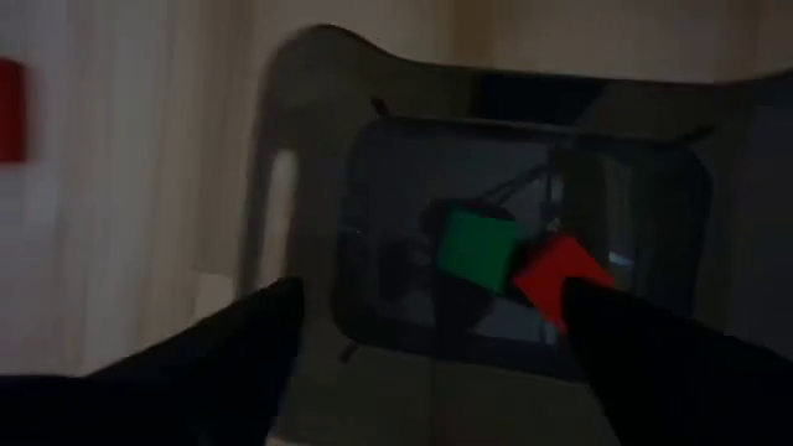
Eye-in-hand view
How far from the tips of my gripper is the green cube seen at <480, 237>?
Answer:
3.0 inches
